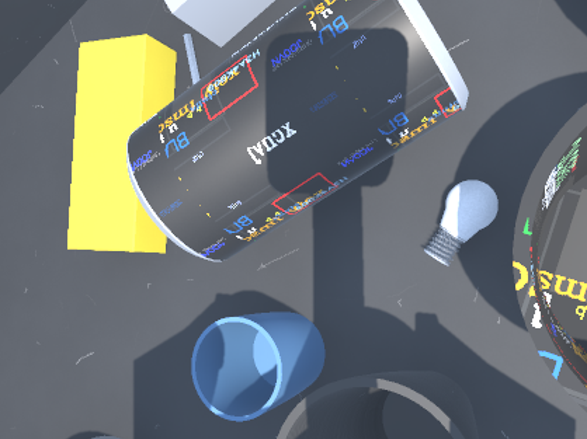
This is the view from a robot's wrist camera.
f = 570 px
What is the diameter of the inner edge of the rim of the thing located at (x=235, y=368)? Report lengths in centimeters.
3.5 centimetres

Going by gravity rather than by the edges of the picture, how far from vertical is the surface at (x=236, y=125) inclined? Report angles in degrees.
81°

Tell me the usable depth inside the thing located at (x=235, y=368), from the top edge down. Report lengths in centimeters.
4.5 centimetres

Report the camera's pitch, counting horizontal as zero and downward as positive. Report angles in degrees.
66°

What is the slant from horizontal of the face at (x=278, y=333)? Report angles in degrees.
90°

